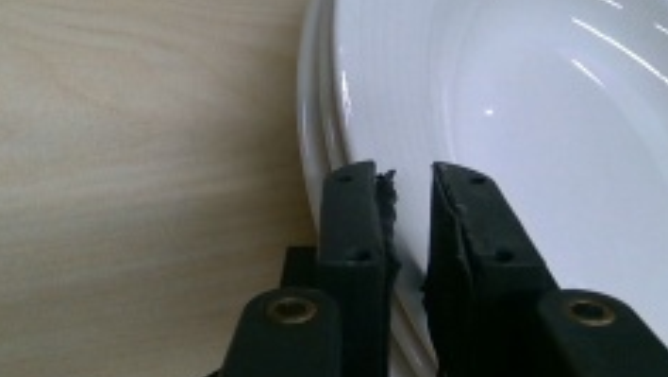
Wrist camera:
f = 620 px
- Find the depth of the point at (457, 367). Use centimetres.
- Maybe 8.2 centimeters.
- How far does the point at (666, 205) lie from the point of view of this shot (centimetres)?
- Close to 21.4 centimeters.
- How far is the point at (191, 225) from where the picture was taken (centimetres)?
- Approximately 15.0 centimeters.
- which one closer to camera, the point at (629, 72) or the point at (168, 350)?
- The point at (168, 350) is in front.
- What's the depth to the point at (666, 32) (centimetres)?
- Close to 21.6 centimeters.
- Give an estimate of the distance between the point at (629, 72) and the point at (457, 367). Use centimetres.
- About 17.5 centimeters apart.
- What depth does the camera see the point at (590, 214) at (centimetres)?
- Its depth is about 19.7 centimeters.
